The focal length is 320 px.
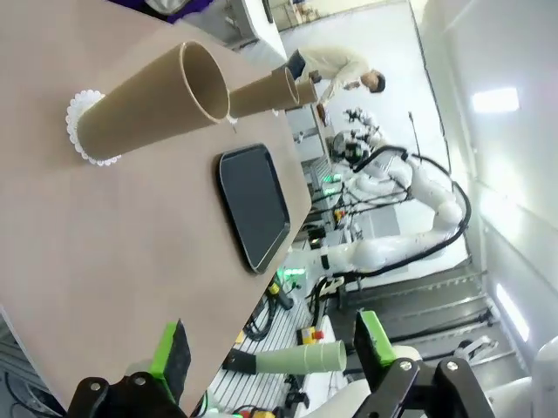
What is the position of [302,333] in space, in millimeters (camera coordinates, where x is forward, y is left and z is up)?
(1179, -116, -459)

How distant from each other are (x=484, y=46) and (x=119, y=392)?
11.496 ft

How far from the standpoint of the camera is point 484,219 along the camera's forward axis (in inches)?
127.87

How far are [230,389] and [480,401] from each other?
738 mm

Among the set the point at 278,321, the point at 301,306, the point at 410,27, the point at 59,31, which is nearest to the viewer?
the point at 59,31

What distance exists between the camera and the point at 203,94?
0.311 metres

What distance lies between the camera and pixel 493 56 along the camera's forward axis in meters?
2.189

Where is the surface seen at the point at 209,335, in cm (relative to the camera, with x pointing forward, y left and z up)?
(44.5, 9.5, -17.9)

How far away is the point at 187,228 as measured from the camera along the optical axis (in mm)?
461

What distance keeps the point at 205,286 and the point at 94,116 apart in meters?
0.295

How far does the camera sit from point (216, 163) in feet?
1.972

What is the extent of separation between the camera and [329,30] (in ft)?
10.424

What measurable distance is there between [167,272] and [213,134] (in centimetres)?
32.0

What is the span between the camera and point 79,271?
263 mm

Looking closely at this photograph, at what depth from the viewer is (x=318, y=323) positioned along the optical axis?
4.363 feet

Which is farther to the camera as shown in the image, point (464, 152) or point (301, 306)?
point (464, 152)

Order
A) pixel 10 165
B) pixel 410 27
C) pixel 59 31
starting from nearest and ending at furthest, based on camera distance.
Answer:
pixel 10 165 < pixel 59 31 < pixel 410 27

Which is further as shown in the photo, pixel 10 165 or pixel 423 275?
pixel 423 275

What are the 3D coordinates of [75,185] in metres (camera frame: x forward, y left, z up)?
(0.277, 0.201, 0.030)

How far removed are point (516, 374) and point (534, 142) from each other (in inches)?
84.87

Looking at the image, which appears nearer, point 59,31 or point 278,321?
point 59,31

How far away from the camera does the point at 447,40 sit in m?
3.070

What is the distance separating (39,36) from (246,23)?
115.5 cm
